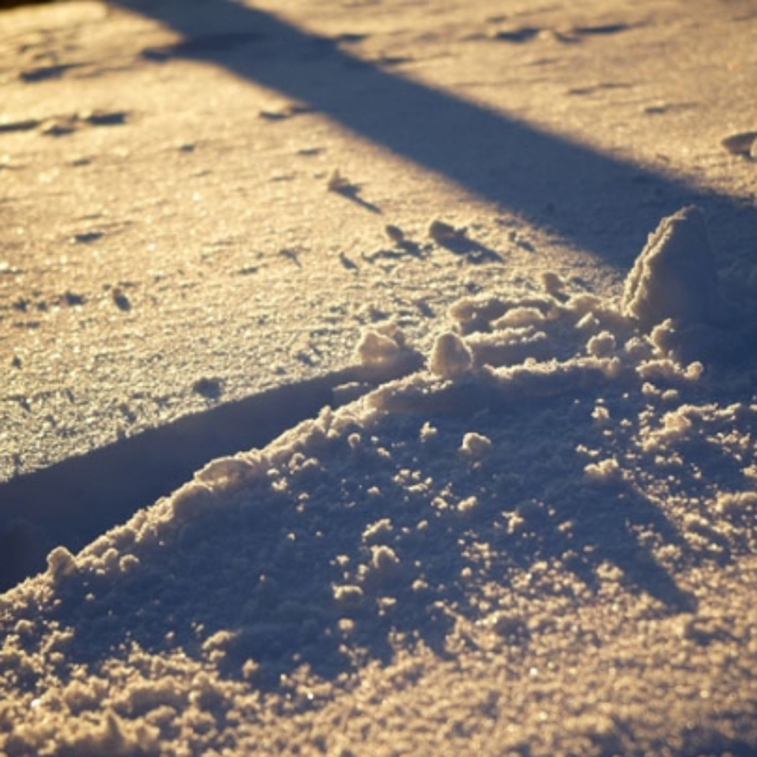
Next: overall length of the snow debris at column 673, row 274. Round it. 9 centimeters
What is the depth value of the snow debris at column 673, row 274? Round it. 118 centimeters
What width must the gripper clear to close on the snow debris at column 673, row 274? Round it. 6 centimeters
